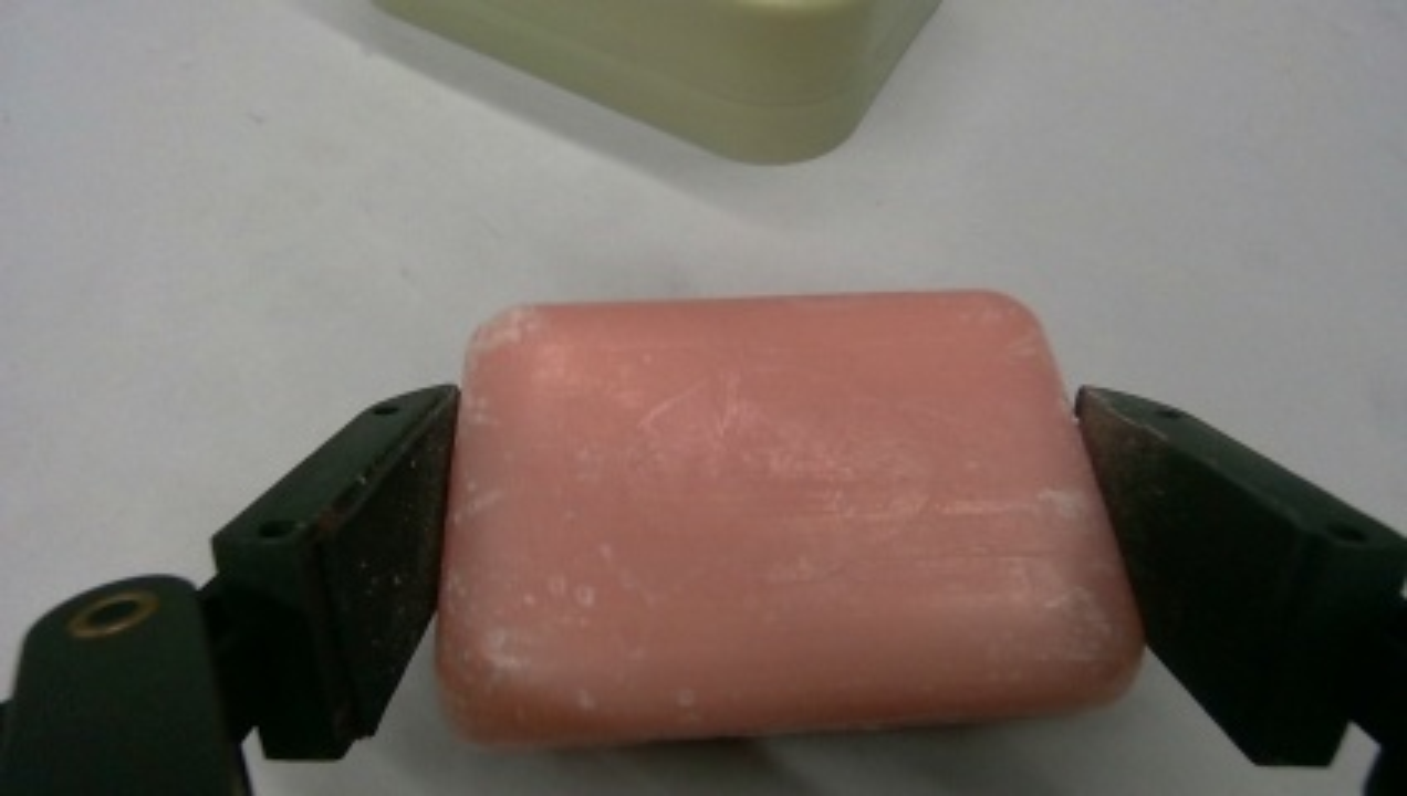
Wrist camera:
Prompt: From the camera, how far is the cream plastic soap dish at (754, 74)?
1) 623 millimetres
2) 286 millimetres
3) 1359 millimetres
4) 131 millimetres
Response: 4

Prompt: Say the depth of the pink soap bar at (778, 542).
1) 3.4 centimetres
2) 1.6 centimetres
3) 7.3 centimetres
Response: 3

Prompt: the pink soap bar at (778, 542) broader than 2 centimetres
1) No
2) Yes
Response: 2

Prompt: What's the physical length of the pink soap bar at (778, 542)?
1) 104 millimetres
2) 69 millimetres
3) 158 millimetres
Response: 2

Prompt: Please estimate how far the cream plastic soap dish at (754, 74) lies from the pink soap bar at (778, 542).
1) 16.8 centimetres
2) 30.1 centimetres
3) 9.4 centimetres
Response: 3

